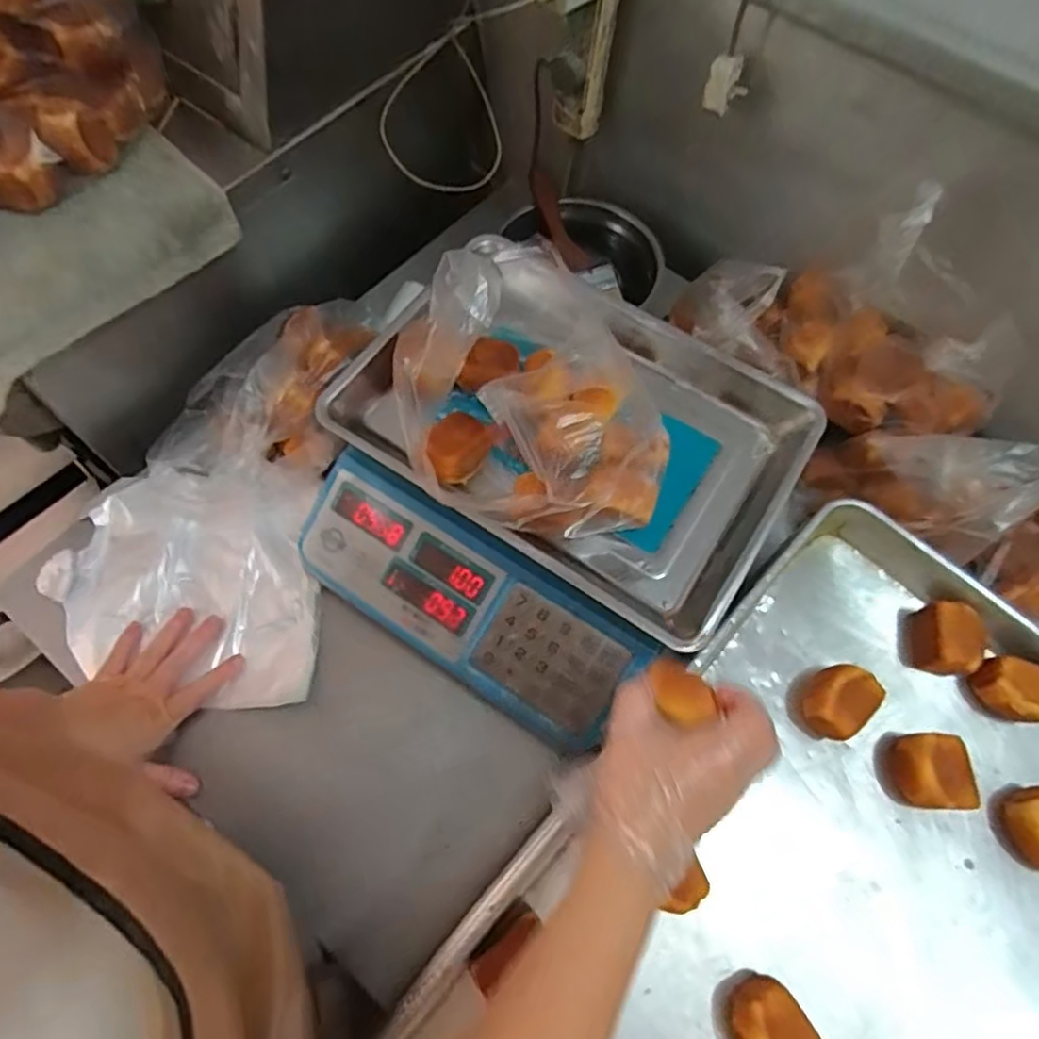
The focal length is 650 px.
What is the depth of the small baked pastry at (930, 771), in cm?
51.4
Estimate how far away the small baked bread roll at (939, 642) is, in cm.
55.0
